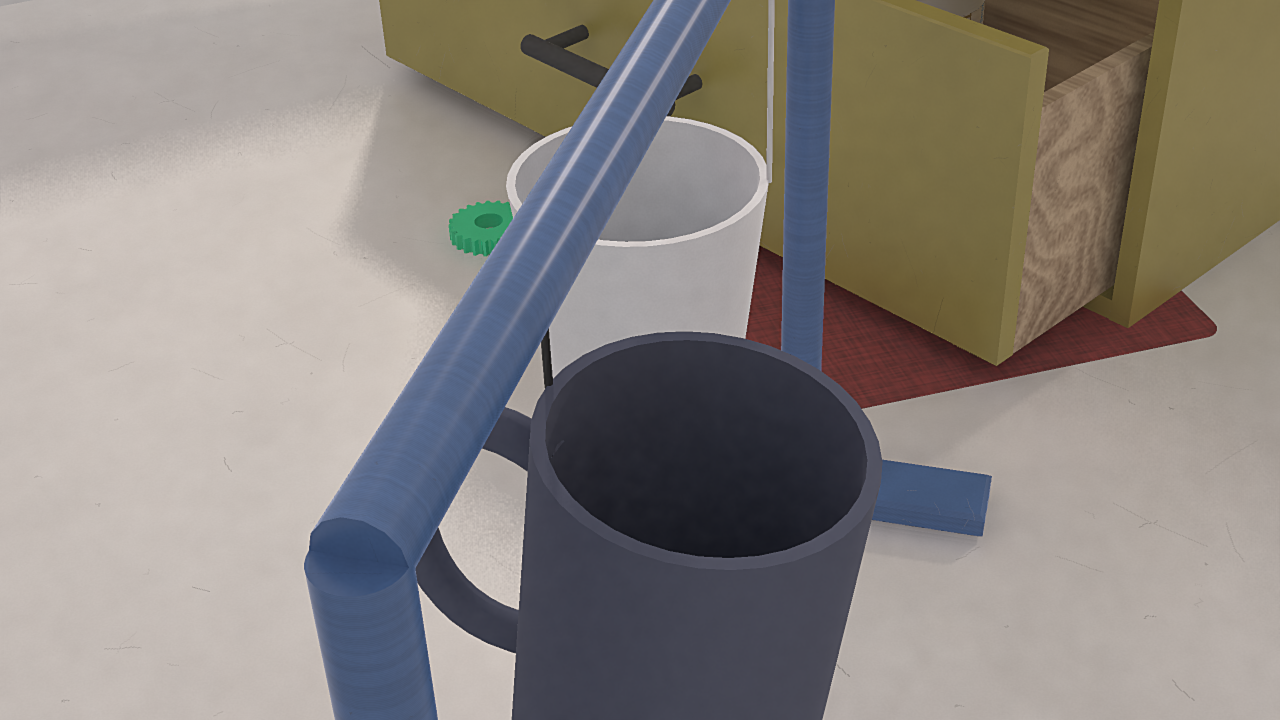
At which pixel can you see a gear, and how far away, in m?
(479, 226), 0.902 m

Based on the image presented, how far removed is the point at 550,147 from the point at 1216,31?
13.21 inches

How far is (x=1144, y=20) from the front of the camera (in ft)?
2.896

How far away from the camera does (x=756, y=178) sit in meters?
0.565

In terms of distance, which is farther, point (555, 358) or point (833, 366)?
point (833, 366)

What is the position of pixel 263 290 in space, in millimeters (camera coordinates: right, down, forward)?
(-193, -36, 862)

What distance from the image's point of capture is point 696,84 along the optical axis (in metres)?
0.833

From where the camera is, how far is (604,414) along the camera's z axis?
14.18 inches

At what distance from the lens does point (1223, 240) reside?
0.844 m

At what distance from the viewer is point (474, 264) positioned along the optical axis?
87.6 centimetres

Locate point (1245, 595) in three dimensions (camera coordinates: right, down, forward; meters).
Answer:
(0.238, 0.093, 0.660)

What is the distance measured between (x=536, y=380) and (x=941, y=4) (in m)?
0.295

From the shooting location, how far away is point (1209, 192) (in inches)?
31.82

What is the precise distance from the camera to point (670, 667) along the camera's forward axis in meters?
0.322

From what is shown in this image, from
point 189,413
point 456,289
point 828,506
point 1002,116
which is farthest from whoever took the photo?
point 456,289

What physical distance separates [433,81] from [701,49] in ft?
2.211

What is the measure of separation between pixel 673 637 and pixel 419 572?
8.9 cm

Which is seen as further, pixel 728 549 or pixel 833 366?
pixel 833 366
